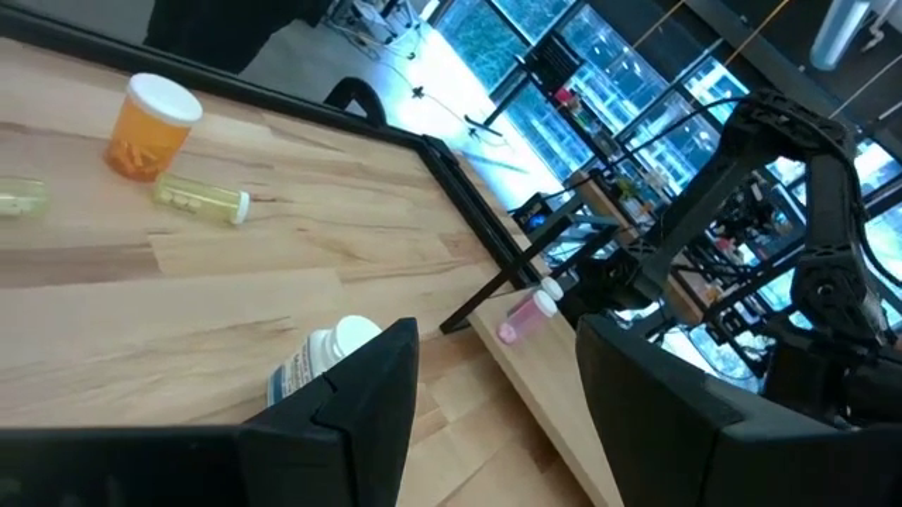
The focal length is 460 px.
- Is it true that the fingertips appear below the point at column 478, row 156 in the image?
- Yep.
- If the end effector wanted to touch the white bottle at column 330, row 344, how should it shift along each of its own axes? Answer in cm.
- The fingertips will meet the white bottle at column 330, row 344 after a gripper-frame move of 8.2 cm to the left, 8.0 cm down and 13.2 cm forward.
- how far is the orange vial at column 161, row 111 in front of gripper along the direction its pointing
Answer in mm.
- Along where the gripper points, the separation between its tips and the orange vial at column 161, row 111 is 220 mm.
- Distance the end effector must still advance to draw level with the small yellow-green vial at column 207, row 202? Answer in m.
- Along the gripper's pointing direction, the small yellow-green vial at column 207, row 202 lies ahead of the fingertips by 0.247 m.
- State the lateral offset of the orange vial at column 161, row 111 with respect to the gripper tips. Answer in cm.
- The horizontal offset in the image from the tool tip to the orange vial at column 161, row 111 is 20.8 cm to the left.
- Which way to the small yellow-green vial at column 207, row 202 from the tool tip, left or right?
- With the gripper as reference, the small yellow-green vial at column 207, row 202 sits to the left.
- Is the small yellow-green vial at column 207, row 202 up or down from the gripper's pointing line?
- To aim directly at the small yellow-green vial at column 207, row 202, the end effector must shift, in its own frame, down.
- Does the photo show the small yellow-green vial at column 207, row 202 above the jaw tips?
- Yep.
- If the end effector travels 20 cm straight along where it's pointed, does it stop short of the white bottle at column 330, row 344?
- Nope
